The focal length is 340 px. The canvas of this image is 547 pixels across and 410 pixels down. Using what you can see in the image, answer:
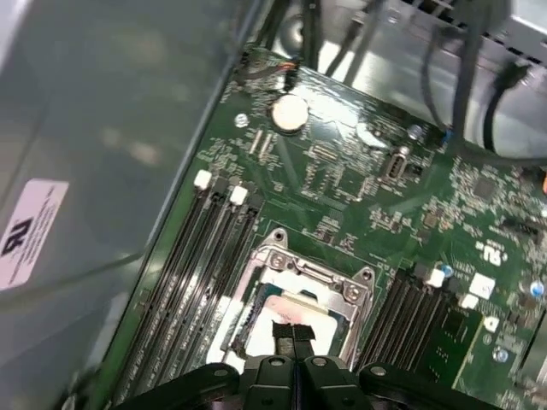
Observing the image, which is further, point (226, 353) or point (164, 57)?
point (226, 353)

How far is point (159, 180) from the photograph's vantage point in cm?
16.6

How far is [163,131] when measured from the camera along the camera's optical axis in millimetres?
145

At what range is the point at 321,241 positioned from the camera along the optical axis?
19.9cm

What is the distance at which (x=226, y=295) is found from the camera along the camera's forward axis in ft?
0.65

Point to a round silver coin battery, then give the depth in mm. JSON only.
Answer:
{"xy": [290, 114], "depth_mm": 192}

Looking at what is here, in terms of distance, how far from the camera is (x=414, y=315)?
0.20m

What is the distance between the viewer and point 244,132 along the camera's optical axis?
0.648 feet

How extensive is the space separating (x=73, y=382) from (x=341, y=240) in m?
0.17

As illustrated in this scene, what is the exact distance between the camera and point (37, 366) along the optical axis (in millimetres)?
131

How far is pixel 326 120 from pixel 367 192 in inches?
1.92

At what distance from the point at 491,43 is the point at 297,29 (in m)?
0.12

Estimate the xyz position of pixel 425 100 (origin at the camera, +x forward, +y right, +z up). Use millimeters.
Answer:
(214, 97, 70)

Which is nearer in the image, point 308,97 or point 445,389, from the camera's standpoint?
point 445,389

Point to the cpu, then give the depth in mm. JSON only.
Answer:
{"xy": [295, 306], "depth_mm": 190}

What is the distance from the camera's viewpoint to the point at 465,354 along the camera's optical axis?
16.8 centimetres

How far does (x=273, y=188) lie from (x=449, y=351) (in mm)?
130

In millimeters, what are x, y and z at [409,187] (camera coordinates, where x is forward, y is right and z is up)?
(200, 82, 13)
